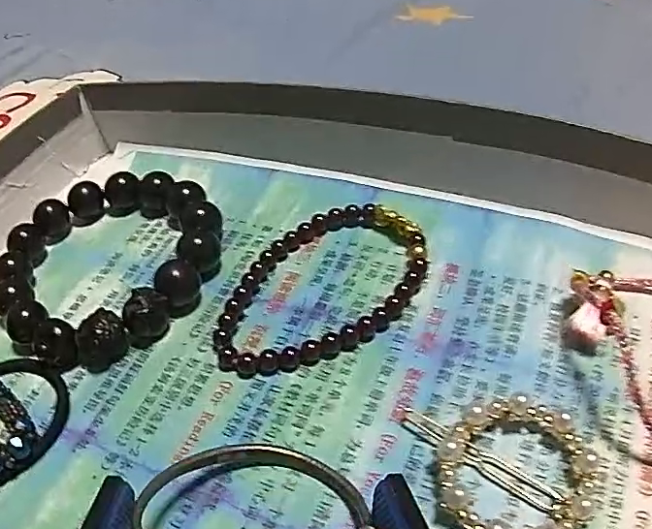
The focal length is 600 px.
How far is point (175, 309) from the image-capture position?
0.569ft

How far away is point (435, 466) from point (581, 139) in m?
0.114

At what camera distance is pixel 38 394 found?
15.2cm

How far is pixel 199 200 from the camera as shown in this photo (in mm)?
201

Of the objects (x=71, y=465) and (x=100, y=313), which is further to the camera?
(x=100, y=313)

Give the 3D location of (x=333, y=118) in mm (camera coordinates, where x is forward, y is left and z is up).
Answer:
(208, -3, 52)

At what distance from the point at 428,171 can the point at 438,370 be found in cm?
7.9

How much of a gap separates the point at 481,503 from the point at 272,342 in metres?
0.072

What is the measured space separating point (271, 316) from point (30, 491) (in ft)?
0.271

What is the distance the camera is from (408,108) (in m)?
0.196

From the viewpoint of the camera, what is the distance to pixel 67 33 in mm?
388

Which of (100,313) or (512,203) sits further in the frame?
(512,203)

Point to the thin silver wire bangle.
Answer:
[252, 521]

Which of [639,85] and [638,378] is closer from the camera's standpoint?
[638,378]

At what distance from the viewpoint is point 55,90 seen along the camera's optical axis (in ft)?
0.986

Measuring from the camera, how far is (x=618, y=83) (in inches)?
11.67

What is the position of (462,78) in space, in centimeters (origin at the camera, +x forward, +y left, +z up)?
(29.4, -7.1, 9.7)

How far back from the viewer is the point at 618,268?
175mm
